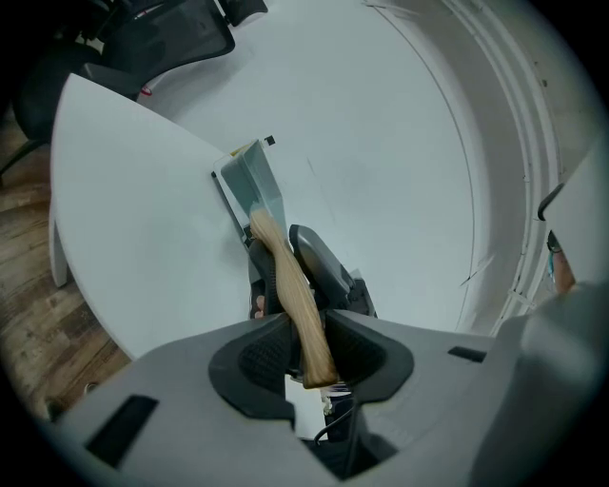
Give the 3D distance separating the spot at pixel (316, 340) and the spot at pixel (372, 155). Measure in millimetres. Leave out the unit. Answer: 762
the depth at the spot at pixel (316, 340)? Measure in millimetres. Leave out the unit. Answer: 84
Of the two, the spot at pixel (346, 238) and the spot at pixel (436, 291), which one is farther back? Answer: spot at pixel (436, 291)
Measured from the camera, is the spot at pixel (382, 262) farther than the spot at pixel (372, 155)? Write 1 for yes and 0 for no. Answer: 1
